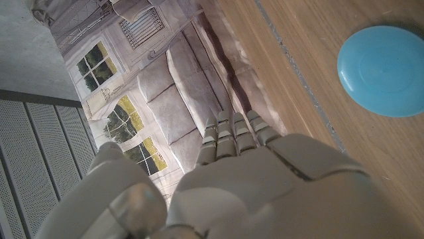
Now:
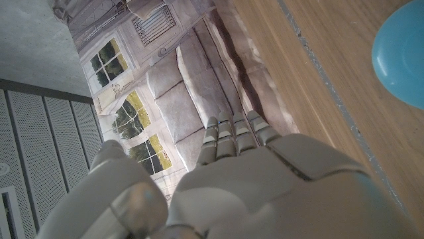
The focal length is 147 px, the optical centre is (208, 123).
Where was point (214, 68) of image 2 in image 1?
[204, 70]
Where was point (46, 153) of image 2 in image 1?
[33, 162]
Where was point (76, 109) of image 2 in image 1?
[62, 114]
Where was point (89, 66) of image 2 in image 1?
[76, 70]
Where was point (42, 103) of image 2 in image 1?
[24, 109]
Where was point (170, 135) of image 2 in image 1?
[164, 137]
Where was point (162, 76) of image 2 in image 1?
[153, 80]
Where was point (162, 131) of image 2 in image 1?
[156, 133]
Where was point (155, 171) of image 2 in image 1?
[150, 173]
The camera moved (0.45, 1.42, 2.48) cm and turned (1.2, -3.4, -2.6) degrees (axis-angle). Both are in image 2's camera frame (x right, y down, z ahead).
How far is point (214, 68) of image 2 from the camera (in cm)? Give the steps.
Same point in image 1: (204, 70)
Lens distortion: small, but non-square pixels can throw off triangulation
Estimated depth: about 56.9 cm
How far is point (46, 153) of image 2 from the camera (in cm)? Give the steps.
Same point in image 1: (33, 162)
Lens distortion: small
With the camera's turn undone = (33, 162) rotated by (-1.2, 3.4, 2.6) degrees = (50, 155)
Shift in x = 50 - 46 = 4 px, too small to triangulate
Estimated depth: about 107.8 cm
